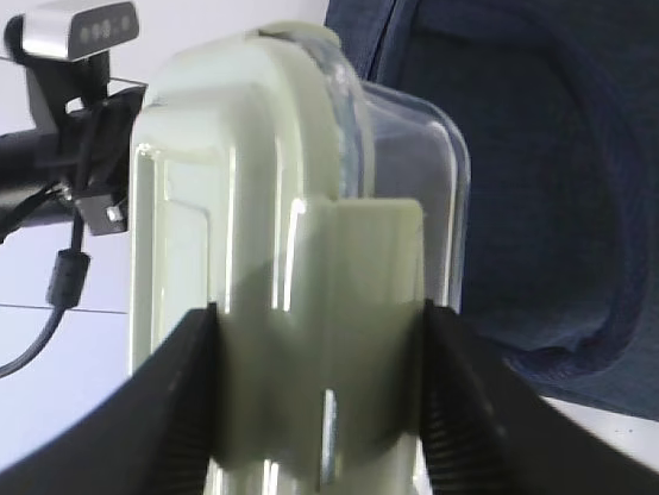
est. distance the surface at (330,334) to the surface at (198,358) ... 0.02 m.
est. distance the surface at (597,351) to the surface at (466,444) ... 0.19 m.
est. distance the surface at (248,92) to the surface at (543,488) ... 0.08 m.
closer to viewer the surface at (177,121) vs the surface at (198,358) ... The surface at (198,358).
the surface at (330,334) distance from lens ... 0.10 m.
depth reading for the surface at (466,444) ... 0.08 m.
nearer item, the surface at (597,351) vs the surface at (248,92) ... The surface at (248,92).
